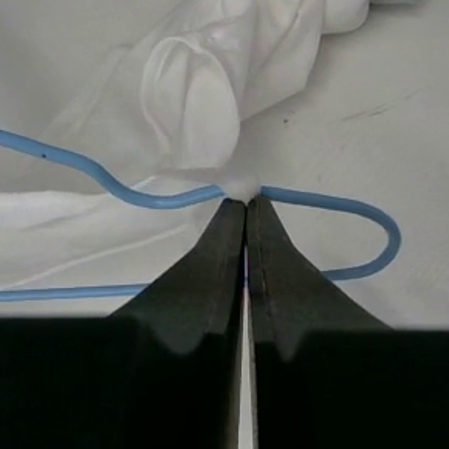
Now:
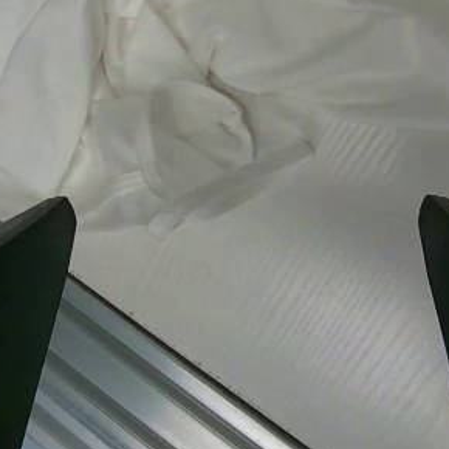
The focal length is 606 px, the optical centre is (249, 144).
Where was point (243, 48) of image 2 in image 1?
hidden
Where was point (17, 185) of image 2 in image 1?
hidden
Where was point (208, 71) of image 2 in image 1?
hidden
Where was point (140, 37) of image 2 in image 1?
hidden
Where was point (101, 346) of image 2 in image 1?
out of view
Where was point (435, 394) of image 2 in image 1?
out of view
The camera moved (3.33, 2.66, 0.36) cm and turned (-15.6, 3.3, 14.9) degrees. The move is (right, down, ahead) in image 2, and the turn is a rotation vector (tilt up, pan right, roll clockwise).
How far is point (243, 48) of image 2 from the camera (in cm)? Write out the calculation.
Match in image 1: hidden, so can't triangulate
Estimated depth ≈ 28.6 cm
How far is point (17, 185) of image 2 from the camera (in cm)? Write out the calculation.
Match in image 1: hidden, so can't triangulate
Estimated depth ≈ 34.0 cm
